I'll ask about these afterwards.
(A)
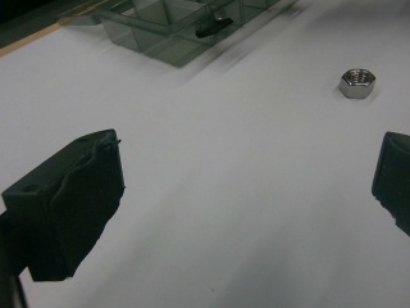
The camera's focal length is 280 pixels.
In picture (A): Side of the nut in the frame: right.
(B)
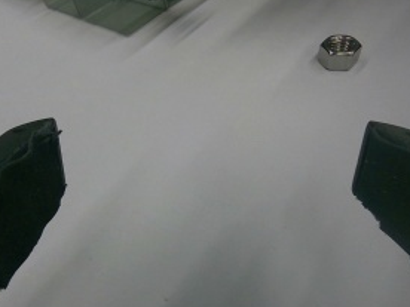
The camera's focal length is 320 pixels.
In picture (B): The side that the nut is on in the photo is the right.
